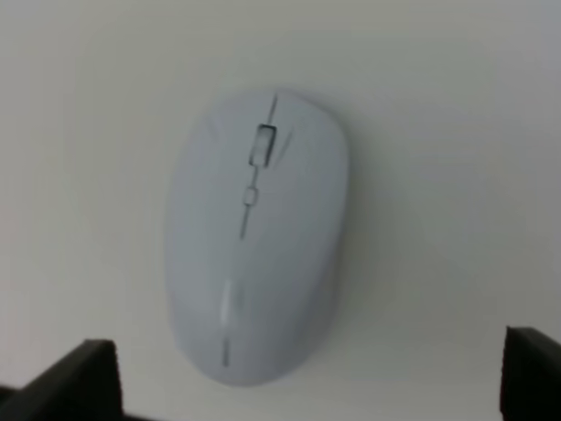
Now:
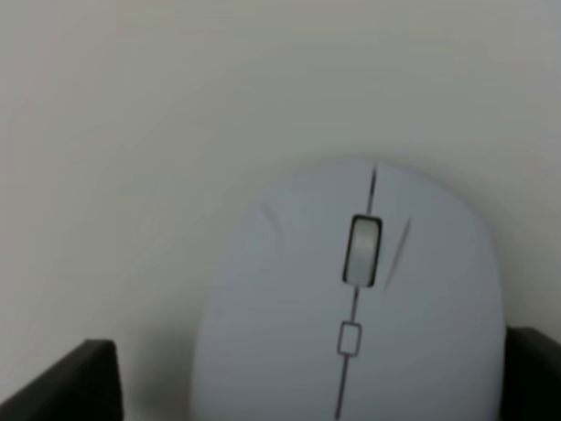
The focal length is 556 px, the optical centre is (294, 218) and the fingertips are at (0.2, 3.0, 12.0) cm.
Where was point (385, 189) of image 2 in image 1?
[281, 109]
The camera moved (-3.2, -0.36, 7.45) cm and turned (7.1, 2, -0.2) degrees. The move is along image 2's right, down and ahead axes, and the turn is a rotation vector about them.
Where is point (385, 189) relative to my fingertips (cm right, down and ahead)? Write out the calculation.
Match in image 1: (281, 109)
Lens distortion: small
With the camera's turn undone = (281, 109) rotated by (-7.1, -2, 0.2) degrees = (262, 179)
Parallax in x = 262 − 385 = -123 px
Pixels from centre = 262 − 294 = -32 px
Depth = (focal length × move right − pixels from centre × move ahead) / parallax = (556 × (-3.2) − (-32) × 7.45) / (-123) = (-1779.2 − (-238.4)) / (-123) = -1540.8 / (-123) = 12.5 cm
Right of the camera = (x − centre x) × depth / focal length = (385 − 294) × 12.5 / 556 = 2.0 cm
Down from the camera = (y − centre y) × depth / focal length = (189 − 218) × 12.5 / 556 = -0.7 cm
Offset = (right, down, depth) − fingertips = (2.0, -0.7, 12.5) − (0.2, 3.0, 12.0) = (1.8, -3.7, 0.5) cm
Would closing now pinch that exact spot? no
